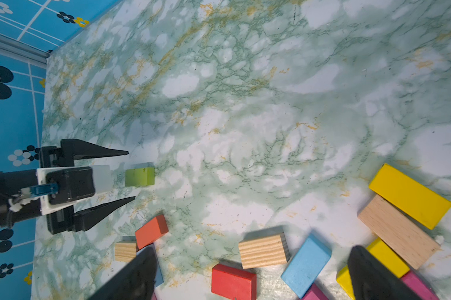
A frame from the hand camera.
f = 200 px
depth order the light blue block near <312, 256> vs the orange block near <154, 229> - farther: orange block
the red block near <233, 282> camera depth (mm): 243
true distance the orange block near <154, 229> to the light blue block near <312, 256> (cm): 23
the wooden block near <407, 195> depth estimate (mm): 182
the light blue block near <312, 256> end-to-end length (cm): 6
